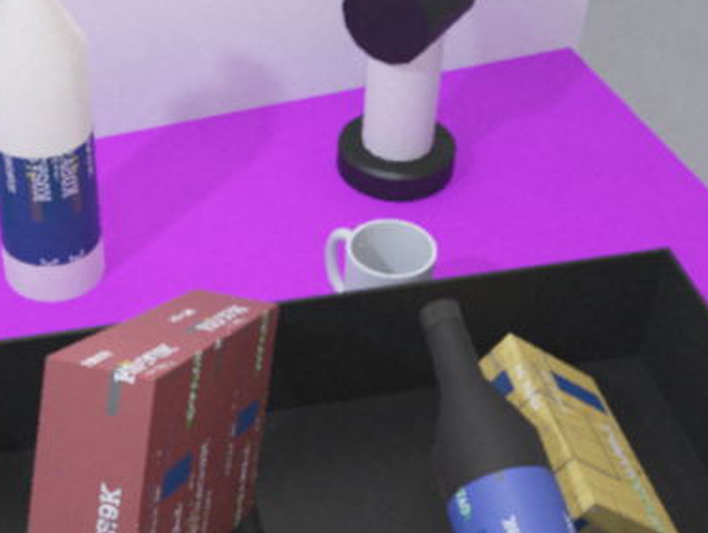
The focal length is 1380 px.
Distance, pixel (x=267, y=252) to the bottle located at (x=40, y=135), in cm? 26.4 cm
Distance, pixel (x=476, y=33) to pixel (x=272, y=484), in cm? 64.4 cm
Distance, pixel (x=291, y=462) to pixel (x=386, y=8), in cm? 41.0 cm
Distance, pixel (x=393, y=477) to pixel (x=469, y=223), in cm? 33.1 cm
